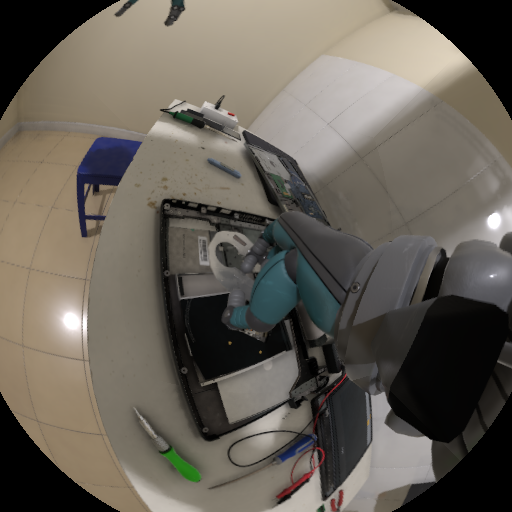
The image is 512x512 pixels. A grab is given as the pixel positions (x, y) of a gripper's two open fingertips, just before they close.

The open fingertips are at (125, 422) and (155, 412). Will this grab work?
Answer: No

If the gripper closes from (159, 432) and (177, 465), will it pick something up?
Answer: No

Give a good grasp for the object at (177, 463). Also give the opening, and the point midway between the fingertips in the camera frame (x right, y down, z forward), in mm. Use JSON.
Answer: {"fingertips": [[152, 454], [179, 441]], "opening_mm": 39, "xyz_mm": [-96, 205, 85]}

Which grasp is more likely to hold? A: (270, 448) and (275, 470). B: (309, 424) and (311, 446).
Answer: A

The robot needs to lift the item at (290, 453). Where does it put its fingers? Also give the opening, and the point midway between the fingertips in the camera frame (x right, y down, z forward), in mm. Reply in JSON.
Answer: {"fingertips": [[283, 443], [292, 457]], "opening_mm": 51, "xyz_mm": [52, 310, 148]}

